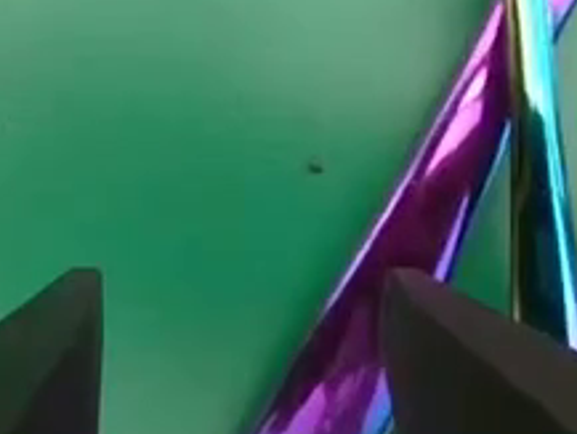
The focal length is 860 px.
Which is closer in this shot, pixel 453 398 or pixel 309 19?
pixel 453 398

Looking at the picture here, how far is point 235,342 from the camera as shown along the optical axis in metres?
0.131

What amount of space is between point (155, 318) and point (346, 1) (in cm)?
5.4

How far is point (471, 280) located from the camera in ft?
0.433

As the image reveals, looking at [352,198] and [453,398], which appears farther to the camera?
[352,198]

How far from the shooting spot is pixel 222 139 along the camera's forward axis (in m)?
0.125

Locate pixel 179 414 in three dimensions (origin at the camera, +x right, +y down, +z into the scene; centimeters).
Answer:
(-1.7, 3.0, 13.2)

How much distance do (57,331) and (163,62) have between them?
51 mm

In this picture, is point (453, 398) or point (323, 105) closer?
point (453, 398)

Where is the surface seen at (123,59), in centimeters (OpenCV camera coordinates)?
(-2.4, -2.2, 12.0)

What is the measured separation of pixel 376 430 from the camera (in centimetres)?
13.1

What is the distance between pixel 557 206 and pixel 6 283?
0.079m

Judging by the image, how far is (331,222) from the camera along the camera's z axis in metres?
0.130

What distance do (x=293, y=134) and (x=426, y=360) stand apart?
0.043m

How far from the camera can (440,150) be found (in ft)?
0.413

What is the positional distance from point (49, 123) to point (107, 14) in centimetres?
1.8

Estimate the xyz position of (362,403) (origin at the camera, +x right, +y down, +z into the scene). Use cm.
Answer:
(1.0, 2.7, 13.0)

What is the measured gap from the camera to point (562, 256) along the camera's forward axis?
127mm

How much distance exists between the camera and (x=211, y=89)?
0.404 ft

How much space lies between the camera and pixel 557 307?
4.99 inches

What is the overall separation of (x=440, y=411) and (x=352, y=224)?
0.042 m
